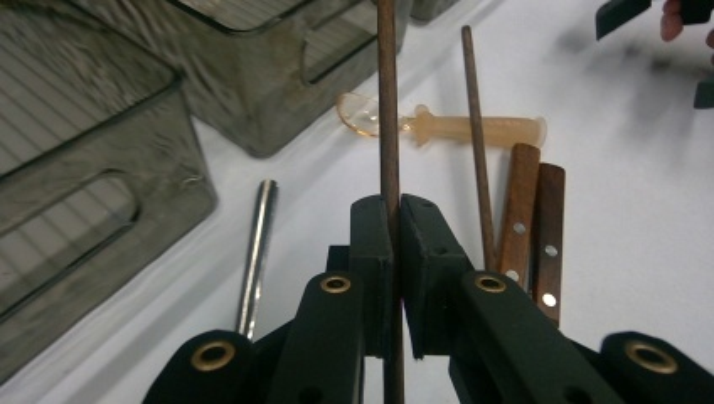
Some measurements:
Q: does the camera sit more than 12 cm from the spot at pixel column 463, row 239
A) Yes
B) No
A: A)
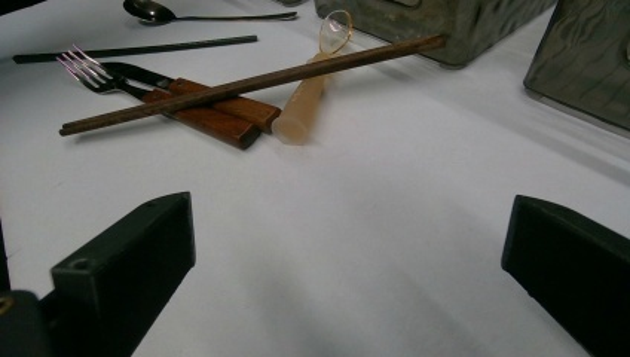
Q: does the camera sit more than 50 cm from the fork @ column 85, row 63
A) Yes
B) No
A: B)
